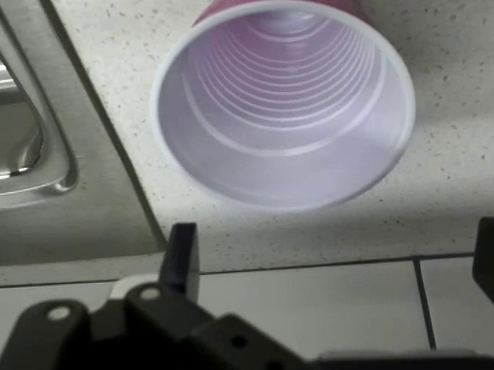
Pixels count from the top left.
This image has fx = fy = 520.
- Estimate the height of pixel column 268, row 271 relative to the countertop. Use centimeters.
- About 0.0 centimetres.
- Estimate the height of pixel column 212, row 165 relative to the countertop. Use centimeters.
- About 11.4 centimetres.
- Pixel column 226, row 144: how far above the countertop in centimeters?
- About 10.0 centimetres.
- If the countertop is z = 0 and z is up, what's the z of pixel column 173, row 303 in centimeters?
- About 20.5 centimetres.
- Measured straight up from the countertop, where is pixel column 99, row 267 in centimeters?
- About 0.0 centimetres.
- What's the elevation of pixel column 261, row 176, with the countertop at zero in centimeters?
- About 11.0 centimetres.
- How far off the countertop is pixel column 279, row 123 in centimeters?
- About 8.1 centimetres.
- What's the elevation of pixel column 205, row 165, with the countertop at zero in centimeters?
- About 11.6 centimetres.
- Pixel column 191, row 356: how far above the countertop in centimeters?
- About 21.9 centimetres.
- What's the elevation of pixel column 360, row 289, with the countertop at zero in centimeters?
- About 2.5 centimetres.
